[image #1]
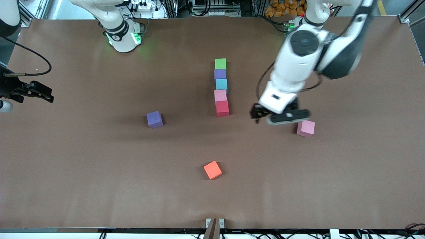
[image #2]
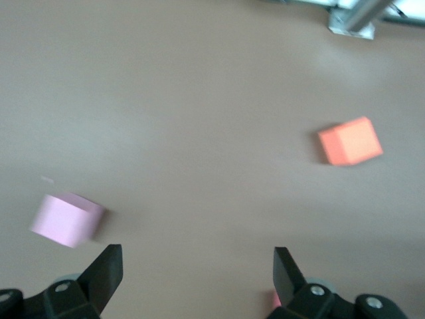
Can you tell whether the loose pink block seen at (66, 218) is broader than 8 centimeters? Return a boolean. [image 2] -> True
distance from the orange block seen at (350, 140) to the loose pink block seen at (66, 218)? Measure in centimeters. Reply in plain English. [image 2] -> Just about 47.7 centimeters.
